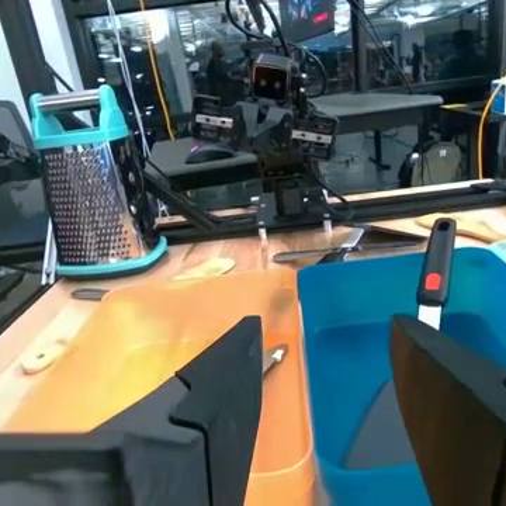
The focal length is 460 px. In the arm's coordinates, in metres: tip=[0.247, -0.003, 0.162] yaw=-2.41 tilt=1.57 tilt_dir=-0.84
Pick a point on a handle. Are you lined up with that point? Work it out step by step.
Handle: at (442, 243)
Where the gripper would land if lowered vertically: below the image
Gap right in the image: about 0.122 m
Gap up in the image: about 0.311 m
Image right, in the arm's axes = (cos(yaw), sin(yaw)) = (cos(-2.41), sin(-2.41)) = (-0.744, -0.668)
Image up, in the arm's axes = (-sin(yaw), cos(yaw)) = (0.668, -0.744)
Move = gap right * image right + gap up * image up = 0.122 * (-0.744, -0.668) + 0.311 * (0.668, -0.744) = (0.117, -0.313) m
Target = tip + move = (0.247, -0.003) + (0.117, -0.313) = (0.364, -0.316) m
Distance to move = sqrt(0.117^2 + (-0.313)^2) = 0.334 m
Lined up (within 0.02 m)? 0.334 >= 0.02, so no
